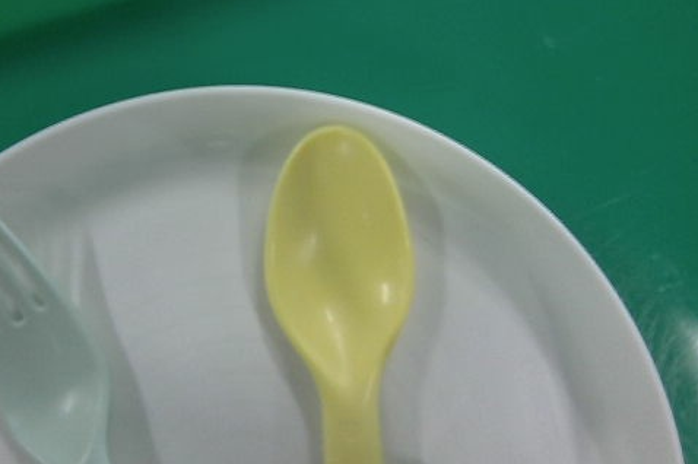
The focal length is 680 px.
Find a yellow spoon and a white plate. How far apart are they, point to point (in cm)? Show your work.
Yellow spoon: pixel (339, 253), depth ≈ 15.2 cm
White plate: pixel (524, 391), depth ≈ 15.8 cm
Gap across the image ≈ 5.5 cm
Depth gap = 15.8 − 15.2 = 0.6 cm
Total distance = √(gap across the image² + depth gap²) = √(5.5² + 0.6²) = 5.5 cm
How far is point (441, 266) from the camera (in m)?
0.160
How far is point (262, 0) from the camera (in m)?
0.171
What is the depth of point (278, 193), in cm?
15.2
